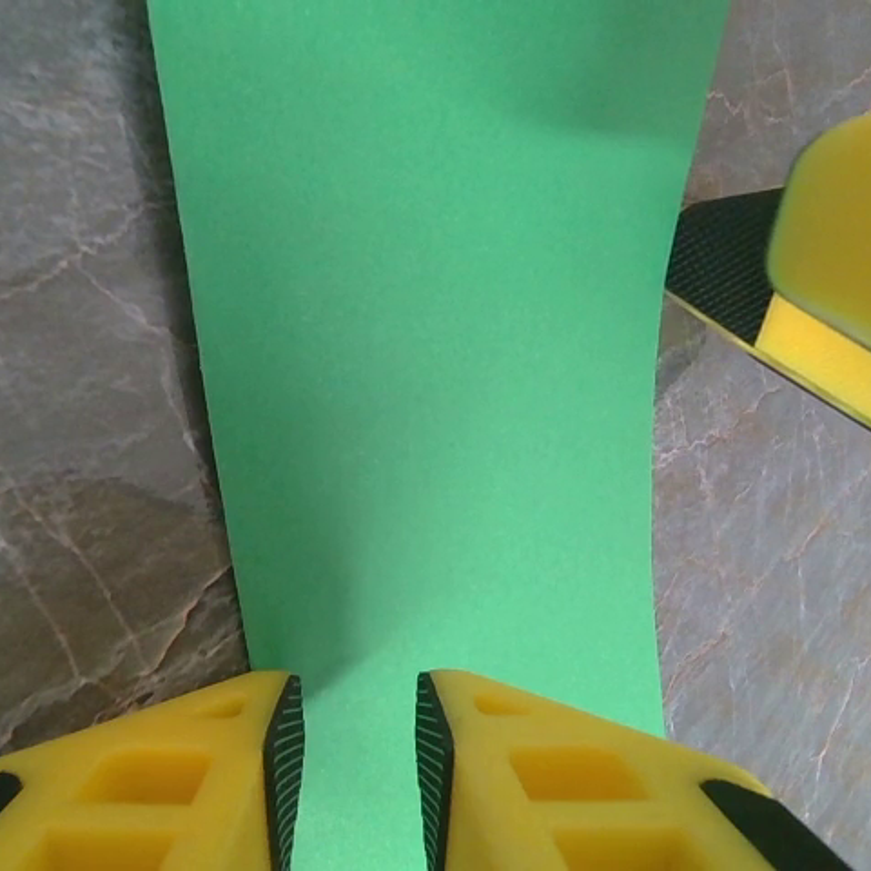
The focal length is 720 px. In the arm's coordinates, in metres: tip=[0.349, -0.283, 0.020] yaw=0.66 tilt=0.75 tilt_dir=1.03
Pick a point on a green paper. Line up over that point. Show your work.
Green paper: at (427, 191)
Where the gripper would land: (331, 684)
Offset right in the image ≈ 0.018 m
Offset up in the image ≈ 0.066 m
Image right, in the arm's axes = (cos(yaw), sin(yaw)) = (cos(0.66), sin(0.66)) = (0.790, 0.613)
Image up, in the arm's axes = (-sin(yaw), cos(yaw)) = (-0.613, 0.790)
Move = offset right × image right + offset up × image up = 0.018 × (0.790, 0.613) + 0.066 × (-0.613, 0.790) = (-0.026, 0.063) m
New position = tip + move = (0.349, -0.283) + (-0.026, 0.063) = (0.323, -0.220) m
Distance to move = √((-0.026)² + 0.063²) = 0.068 m
Lined up already (within 0.02 m)? 0.068 ≥ 0.02, so no
